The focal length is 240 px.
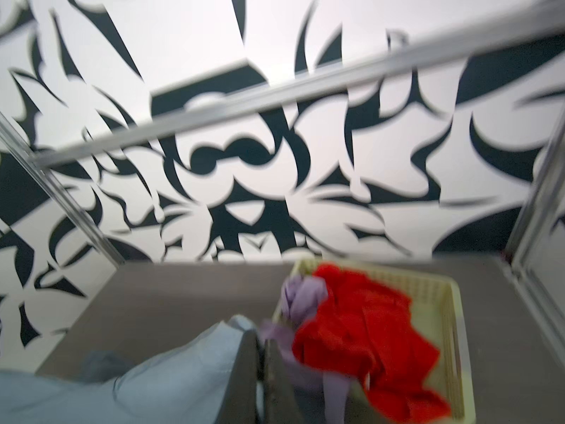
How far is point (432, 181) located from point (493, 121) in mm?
127

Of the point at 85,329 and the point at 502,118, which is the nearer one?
the point at 502,118

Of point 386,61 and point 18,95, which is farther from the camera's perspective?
point 18,95

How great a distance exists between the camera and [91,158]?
0.619 meters

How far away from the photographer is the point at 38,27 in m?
0.438

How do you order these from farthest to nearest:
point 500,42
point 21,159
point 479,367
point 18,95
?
point 21,159 > point 18,95 > point 479,367 > point 500,42

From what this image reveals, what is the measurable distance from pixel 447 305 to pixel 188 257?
722mm

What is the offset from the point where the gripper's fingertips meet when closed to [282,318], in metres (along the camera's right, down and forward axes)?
(0.005, 0.144, 0.368)

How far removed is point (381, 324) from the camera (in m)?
0.390

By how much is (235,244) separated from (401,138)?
20.01 inches

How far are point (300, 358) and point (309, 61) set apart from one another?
456 mm

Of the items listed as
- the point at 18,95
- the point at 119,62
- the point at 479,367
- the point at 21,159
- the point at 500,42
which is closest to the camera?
the point at 500,42

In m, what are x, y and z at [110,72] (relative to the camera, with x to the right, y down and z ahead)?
(-0.355, -0.270, 0.471)

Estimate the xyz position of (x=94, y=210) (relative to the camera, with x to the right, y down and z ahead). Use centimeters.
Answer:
(-62.2, -0.6, 74.9)

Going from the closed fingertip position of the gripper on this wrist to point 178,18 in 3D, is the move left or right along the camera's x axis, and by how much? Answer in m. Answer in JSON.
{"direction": "left", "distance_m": 0.173}

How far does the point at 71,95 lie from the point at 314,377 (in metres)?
0.740

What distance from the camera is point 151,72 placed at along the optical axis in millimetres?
460

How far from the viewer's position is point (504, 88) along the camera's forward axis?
39.1 cm

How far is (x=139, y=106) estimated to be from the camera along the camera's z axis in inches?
19.91

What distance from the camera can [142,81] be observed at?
0.472 meters

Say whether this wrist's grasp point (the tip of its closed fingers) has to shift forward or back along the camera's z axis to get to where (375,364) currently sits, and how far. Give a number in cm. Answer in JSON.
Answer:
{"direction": "forward", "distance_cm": 25.4}

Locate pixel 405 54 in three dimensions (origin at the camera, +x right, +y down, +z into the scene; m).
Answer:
(0.183, -0.220, 0.369)

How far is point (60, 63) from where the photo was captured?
47.4 centimetres

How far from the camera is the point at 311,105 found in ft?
1.490

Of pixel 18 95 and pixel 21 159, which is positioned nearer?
pixel 18 95

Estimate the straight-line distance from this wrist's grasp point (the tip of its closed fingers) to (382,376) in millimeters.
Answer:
336

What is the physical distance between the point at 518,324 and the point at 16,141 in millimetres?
1218
